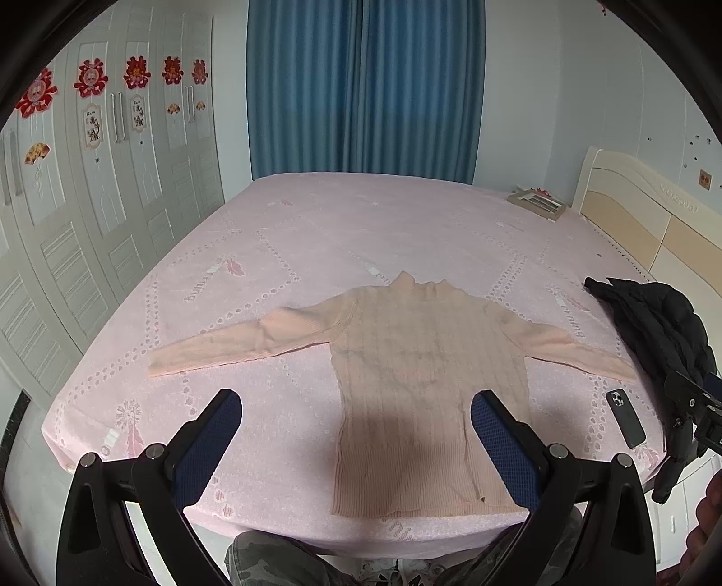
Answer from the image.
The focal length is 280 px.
From where this photo was taken, how far away is the pink patterned bedsheet seen at (315, 235)? Tell me briefly.
About 0.863 meters.

Taking depth into account, what's the distance between the point at (329, 496) and the point at (546, 144)? Tell me briefly.
roughly 2.826 meters

Say whether the point at (264, 510) is located less than 0.5 meters from the camera that shot this. Reply YES or NO.
YES

How far does the point at (517, 103) lie from the point of view of this shot? Tell me briefly.
It's roughly 1.520 meters from the lens.

Distance from the point at (340, 199) to the pink patterned bedsheet seen at (315, 235)? Tell me briefly.
About 0.379 meters apart.

need distance the point at (264, 510) to the point at (517, 103)
Tell me briefly.
Best guess: 2.762 meters.

I need to know which is nearer the camera, the point at (442, 470) or the point at (546, 144). Tell me briefly.
Should be the point at (442, 470).

